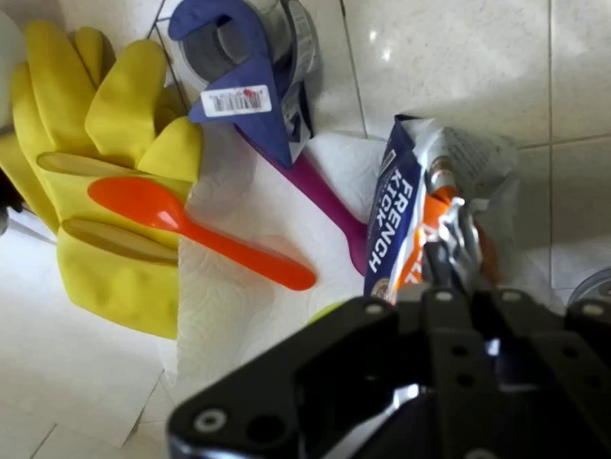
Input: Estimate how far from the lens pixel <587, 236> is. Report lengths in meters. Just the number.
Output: 0.305
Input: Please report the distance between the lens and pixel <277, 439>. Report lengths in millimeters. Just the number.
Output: 88
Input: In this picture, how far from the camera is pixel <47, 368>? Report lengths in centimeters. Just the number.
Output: 44.8
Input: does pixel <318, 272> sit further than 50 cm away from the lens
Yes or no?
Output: No
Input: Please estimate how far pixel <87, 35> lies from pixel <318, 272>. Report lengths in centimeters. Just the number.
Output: 20.2
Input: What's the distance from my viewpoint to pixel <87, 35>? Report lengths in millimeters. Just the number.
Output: 293
